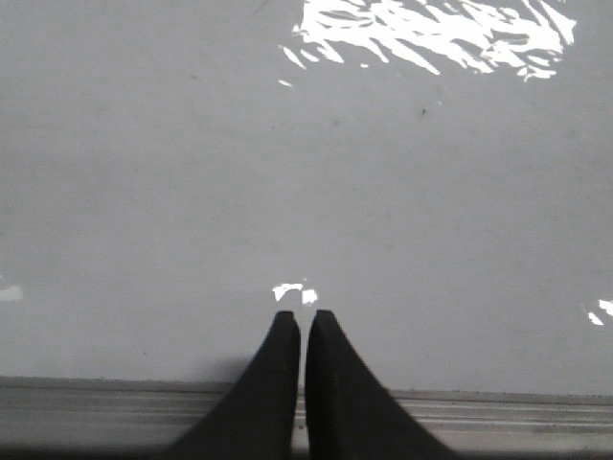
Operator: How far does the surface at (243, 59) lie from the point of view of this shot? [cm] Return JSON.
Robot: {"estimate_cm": 15.8}
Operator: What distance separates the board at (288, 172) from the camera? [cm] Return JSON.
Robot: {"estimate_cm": 15.8}
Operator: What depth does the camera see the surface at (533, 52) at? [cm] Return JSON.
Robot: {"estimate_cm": 17.1}
